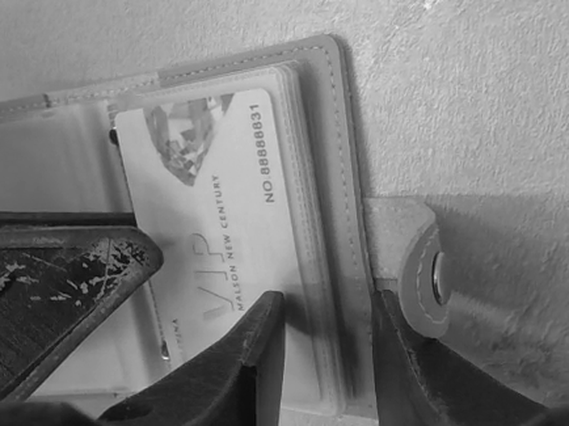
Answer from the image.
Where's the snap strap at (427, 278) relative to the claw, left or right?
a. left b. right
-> b. right
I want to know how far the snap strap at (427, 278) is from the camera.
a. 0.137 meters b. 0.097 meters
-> a. 0.137 meters
